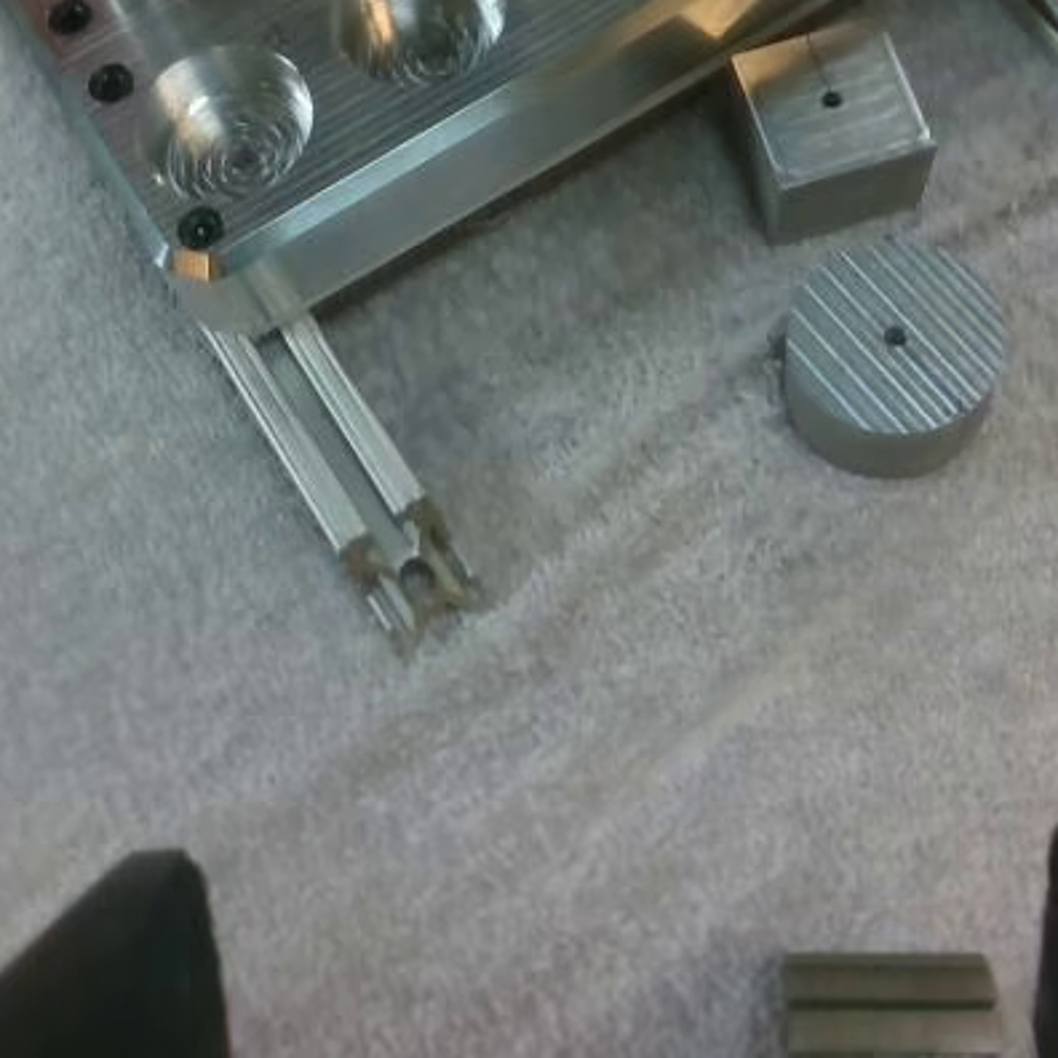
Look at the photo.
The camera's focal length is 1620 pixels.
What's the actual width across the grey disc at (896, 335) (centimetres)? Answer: 4.8cm.
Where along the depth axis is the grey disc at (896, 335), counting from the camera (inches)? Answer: 14.7in.
